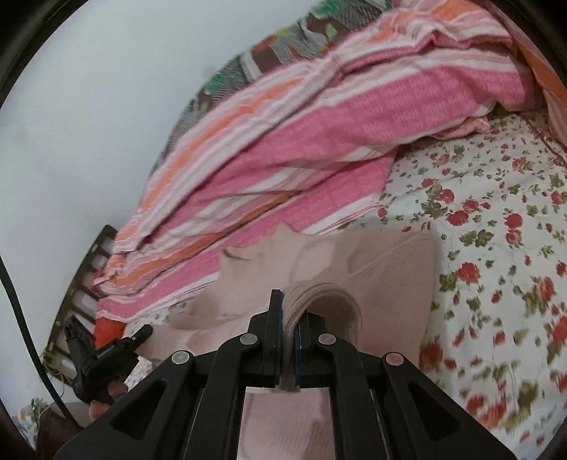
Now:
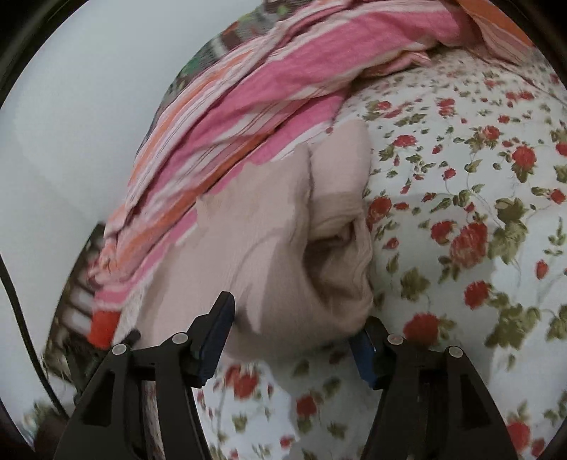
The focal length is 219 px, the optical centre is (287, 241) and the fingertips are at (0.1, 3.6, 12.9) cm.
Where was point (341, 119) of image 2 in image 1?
[394, 196]
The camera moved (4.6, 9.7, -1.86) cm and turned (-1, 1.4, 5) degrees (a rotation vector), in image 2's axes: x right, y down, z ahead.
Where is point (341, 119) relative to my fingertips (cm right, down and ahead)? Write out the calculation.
In image 1: (394, 196)
Lens distortion: too large to triangulate
Estimated depth ~ 26.3 cm
Right of the camera ~ 7.5 cm
Down from the camera ~ -16.9 cm
Offset = (right, down, depth) - fingertips = (7.5, -16.9, 26.3) - (0.1, 3.6, 12.9) = (7.4, -20.5, 13.4) cm
Between the fingers? no
